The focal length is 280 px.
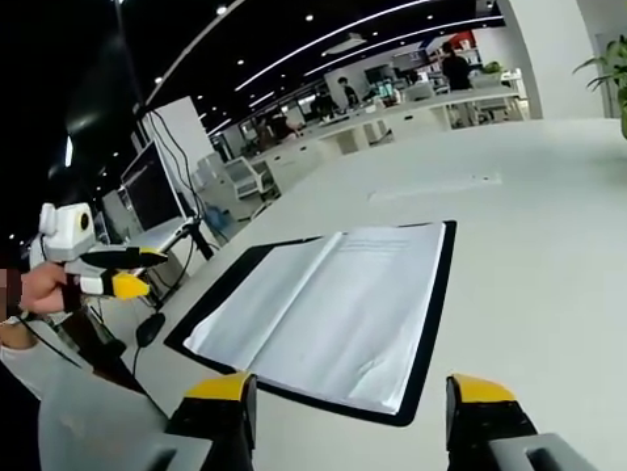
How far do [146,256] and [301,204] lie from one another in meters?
0.535

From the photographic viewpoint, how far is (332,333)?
28.6cm

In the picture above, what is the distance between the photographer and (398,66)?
4239 millimetres

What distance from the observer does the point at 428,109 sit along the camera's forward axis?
6.758 ft

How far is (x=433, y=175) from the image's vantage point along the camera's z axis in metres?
0.594

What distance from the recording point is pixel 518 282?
0.232 meters

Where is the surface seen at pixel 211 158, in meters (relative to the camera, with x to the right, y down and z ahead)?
(-1.478, -1.124, 3.711)

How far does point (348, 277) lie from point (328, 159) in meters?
2.612

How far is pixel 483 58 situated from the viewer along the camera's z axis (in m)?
4.596

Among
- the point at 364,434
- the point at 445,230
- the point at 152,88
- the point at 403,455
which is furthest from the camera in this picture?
the point at 152,88

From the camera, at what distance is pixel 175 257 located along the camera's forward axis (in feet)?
6.596

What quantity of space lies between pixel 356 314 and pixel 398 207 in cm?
28.7

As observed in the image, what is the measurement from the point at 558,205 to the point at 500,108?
397.9 cm

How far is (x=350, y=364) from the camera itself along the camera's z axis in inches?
9.41

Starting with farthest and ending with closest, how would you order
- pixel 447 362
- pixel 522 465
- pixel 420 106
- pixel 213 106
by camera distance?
pixel 213 106 > pixel 420 106 > pixel 447 362 > pixel 522 465

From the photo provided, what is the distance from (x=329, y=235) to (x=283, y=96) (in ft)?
19.270

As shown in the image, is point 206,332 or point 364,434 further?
point 206,332

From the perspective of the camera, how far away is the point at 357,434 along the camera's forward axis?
0.180 meters

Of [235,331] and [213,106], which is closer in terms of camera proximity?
[235,331]

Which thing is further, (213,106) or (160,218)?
(213,106)

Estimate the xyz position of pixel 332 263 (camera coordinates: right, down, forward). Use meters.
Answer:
(0.029, 0.042, 0.417)

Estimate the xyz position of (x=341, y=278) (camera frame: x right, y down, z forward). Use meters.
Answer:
(0.038, 0.058, 0.370)

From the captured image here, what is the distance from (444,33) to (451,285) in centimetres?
709.5
